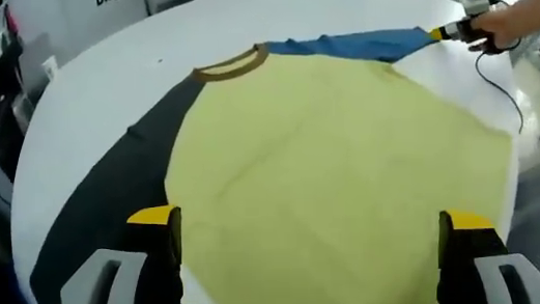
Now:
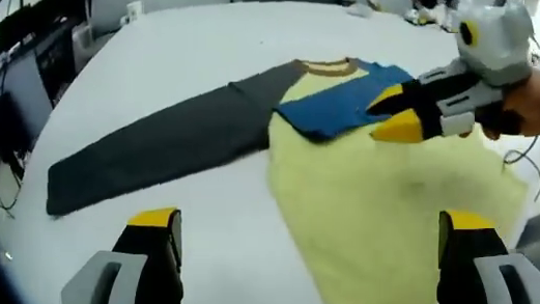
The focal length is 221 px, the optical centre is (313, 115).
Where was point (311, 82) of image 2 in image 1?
[211, 93]
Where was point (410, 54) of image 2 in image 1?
[335, 15]
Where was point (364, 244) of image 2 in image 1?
[311, 303]
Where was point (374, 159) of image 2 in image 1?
[301, 180]
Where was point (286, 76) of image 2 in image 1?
[185, 95]
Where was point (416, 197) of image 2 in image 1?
[369, 217]
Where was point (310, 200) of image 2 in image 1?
[231, 266]
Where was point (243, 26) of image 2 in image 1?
[146, 46]
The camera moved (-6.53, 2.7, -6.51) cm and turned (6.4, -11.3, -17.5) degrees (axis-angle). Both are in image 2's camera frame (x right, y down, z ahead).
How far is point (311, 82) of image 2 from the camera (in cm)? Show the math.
In image 1: (211, 93)
Lens distortion: too large to triangulate
Estimated depth ≈ 36.2 cm
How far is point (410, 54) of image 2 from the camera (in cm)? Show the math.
In image 1: (335, 15)
Lens distortion: too large to triangulate
Estimated depth ≈ 61.8 cm
